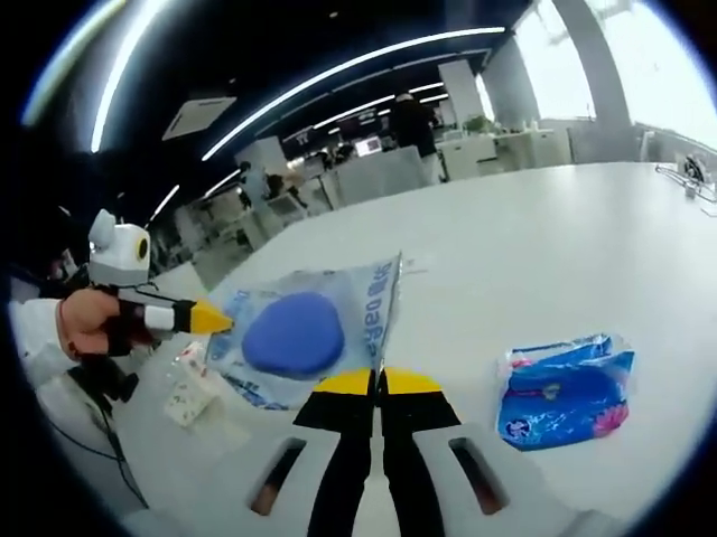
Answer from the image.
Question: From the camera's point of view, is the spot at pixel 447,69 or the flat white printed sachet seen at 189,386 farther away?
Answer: The spot at pixel 447,69

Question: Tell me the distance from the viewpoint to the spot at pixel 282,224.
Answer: 115.4 inches

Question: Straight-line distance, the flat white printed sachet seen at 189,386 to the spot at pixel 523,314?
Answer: 17.7 inches

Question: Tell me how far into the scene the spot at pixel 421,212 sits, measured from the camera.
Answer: 26.1 inches

